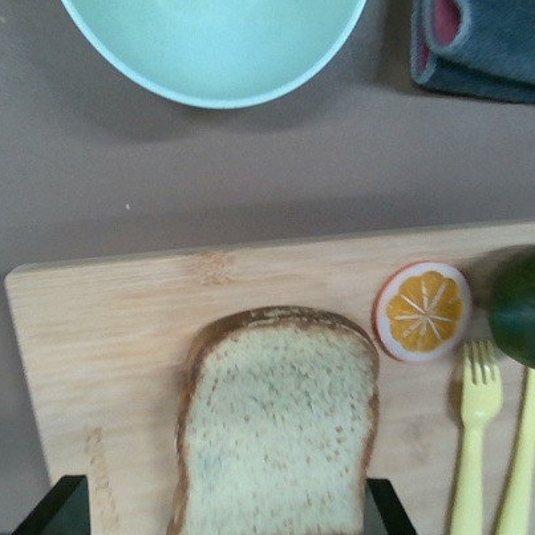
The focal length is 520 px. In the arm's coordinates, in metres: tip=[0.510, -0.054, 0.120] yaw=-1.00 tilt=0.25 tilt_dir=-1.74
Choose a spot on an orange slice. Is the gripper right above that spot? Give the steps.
Orange slice: pixel (422, 308)
Going straight down, the gripper lands at: (203, 371)
Error right in the image ≈ 0.121 m
Error up in the image ≈ 0.023 m
Image right, in the arm's axes = (cos(yaw), sin(yaw)) = (cos(-1.00), sin(-1.00)) = (0.540, -0.841)
Image up, in the arm's axes = (-sin(yaw), cos(yaw)) = (0.841, 0.540)
Move = error right × image right + error up × image up = 0.121 × (0.540, -0.841) + 0.023 × (0.841, 0.540) = (0.085, -0.089) m
Goal = tip + move = (0.510, -0.054) + (0.085, -0.089) = (0.595, -0.143) m
Distance to move = √(0.085² + (-0.089)²) = 0.123 m
Lined up (within 0.02 m)? 0.123 ≥ 0.02, so no
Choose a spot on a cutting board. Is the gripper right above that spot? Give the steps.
Cutting board: pixel (106, 325)
Going straight down, the gripper lands at: (203, 371)
Error right in the image ≈ -0.046 m
Error up in the image ≈ 0.024 m
Image right, in the arm's axes = (cos(yaw), sin(yaw)) = (cos(-1.00), sin(-1.00)) = (0.540, -0.841)
Image up, in the arm's axes = (-sin(yaw), cos(yaw)) = (0.841, 0.540)
Move = error right × image right + error up × image up = -0.046 × (0.540, -0.841) + 0.024 × (0.841, 0.540) = (-0.005, 0.052) m
Goal = tip + move = (0.510, -0.054) + (-0.005, 0.052) = (0.505, -0.002) m
Distance to move = √((-0.005)² + 0.052²) = 0.052 m
Lined up (within 0.02 m)? 0.052 ≥ 0.02, so no
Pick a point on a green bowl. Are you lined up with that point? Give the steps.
Green bowl: pixel (210, 47)
Going straight down, the gripper lands at: (203, 371)
Error right in the image ≈ 0.009 m
Error up in the image ≈ 0.150 m
Image right, in the arm's axes = (cos(yaw), sin(yaw)) = (cos(-1.00), sin(-1.00)) = (0.540, -0.841)
Image up, in the arm's axes = (-sin(yaw), cos(yaw)) = (0.841, 0.540)
Move = error right × image right + error up × image up = 0.009 × (0.540, -0.841) + 0.150 × (0.841, 0.540) = (0.131, 0.073) m
Goal = tip + move = (0.510, -0.054) + (0.131, 0.073) = (0.641, 0.019) m
Distance to move = √(0.131² + 0.073²) = 0.150 m
Lined up (within 0.02 m)? 0.150 ≥ 0.02, so no
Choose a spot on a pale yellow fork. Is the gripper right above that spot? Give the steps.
Pale yellow fork: pixel (481, 375)
Going straight down, the gripper lands at: (203, 371)
Error right in the image ≈ 0.159 m
Error up in the image ≈ -0.018 m
Image right, in the arm's axes = (cos(yaw), sin(yaw)) = (cos(-1.00), sin(-1.00)) = (0.540, -0.841)
Image up, in the arm's axes = (-sin(yaw), cos(yaw)) = (0.841, 0.540)
Move = error right × image right + error up × image up = 0.159 × (0.540, -0.841) + (-0.018) × (0.841, 0.540) = (0.071, -0.143) m
Goal = tip + move = (0.510, -0.054) + (0.071, -0.143) = (0.581, -0.197) m
Distance to move = √(0.071² + (-0.143)²) = 0.160 m
Lined up (within 0.02 m)? 0.160 ≥ 0.02, so no
